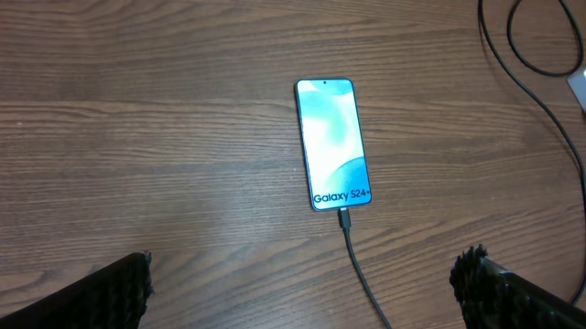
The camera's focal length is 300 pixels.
Report the longest visible dimension of the phone @ x=339, y=179. I need it in centimeters. Say it as you would aloud.
Sixteen centimetres
In this picture, how far from the camera is the phone @ x=339, y=179 in centimeters? Say it as you would aloud.
Thirty-five centimetres
